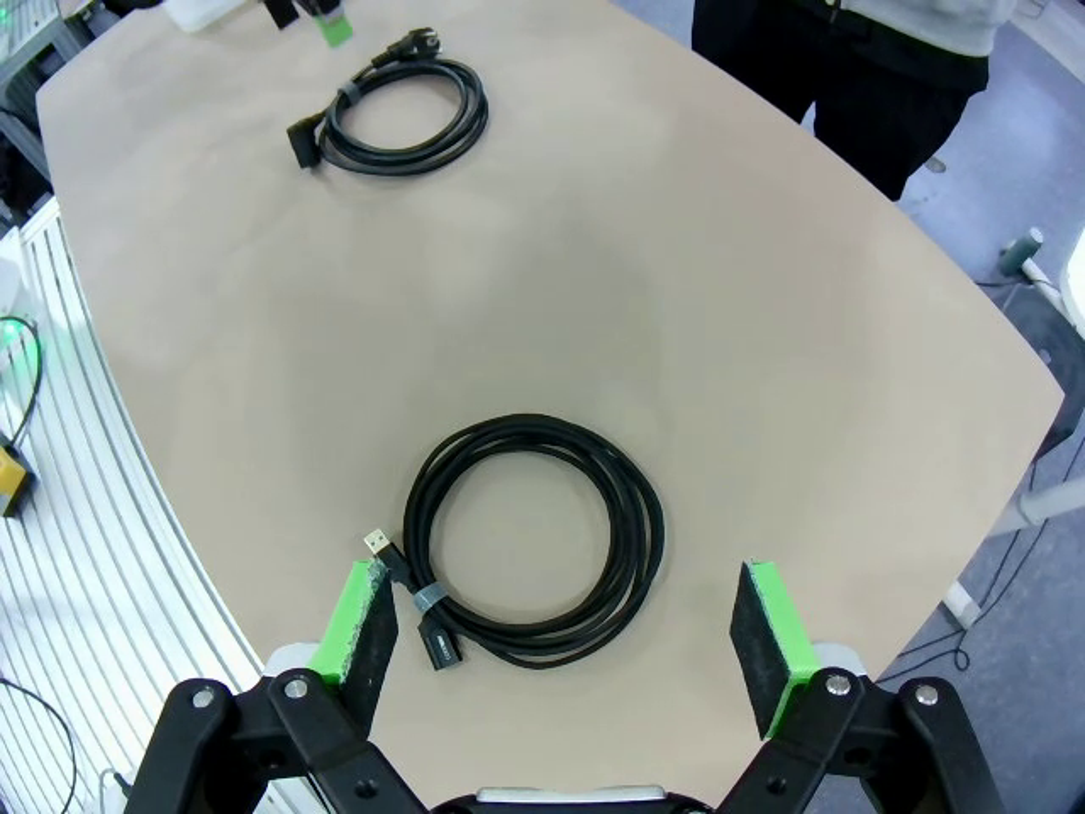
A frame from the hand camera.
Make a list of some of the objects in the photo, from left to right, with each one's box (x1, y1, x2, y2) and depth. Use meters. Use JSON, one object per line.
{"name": "coiled black power cable", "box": [288, 29, 488, 176], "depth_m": 0.486}
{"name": "coiled black power cable", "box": [366, 414, 665, 670], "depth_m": 0.368}

